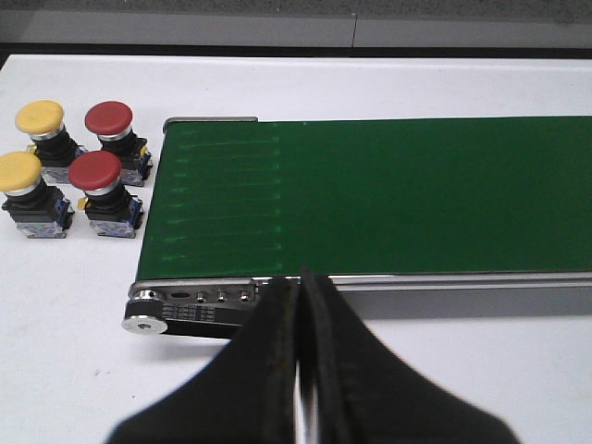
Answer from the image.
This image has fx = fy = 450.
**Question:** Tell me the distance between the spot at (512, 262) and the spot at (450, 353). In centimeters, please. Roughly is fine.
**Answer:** 9 centimeters

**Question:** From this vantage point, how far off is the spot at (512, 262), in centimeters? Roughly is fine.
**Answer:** 31 centimeters

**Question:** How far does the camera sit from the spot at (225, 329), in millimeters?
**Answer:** 308 millimeters

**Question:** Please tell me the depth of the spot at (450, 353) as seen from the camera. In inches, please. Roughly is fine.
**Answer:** 13 inches

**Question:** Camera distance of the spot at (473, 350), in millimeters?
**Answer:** 342 millimeters

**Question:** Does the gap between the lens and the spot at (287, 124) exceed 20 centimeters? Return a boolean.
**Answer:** true

